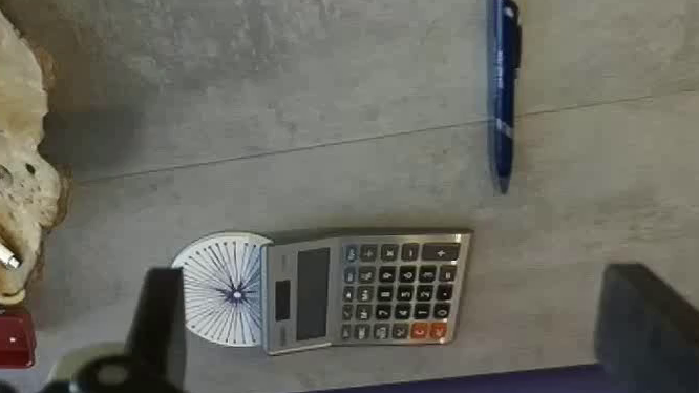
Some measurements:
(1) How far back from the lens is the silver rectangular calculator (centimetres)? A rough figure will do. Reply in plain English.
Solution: The silver rectangular calculator sits 55 centimeters from the camera.
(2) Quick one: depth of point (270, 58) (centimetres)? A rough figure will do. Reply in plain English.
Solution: The distance from the camera to point (270, 58) is 46 centimeters.
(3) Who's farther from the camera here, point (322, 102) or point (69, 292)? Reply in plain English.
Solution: For point (322, 102) versus point (69, 292), the deeper object is point (69, 292).
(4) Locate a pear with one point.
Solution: I can't see the pear here.
